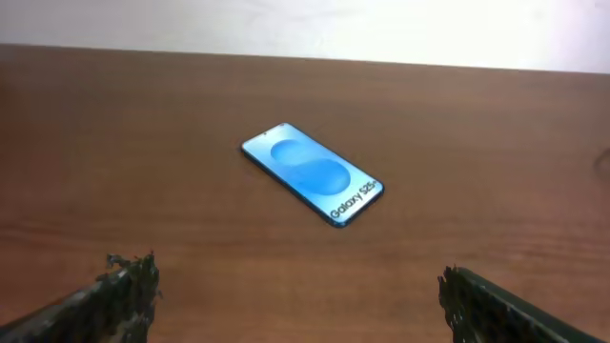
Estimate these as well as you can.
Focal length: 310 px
Question: Euclidean distance, fingertips → the phone? Report lengths in cm. Return JSON.
Answer: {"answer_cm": 22.8}

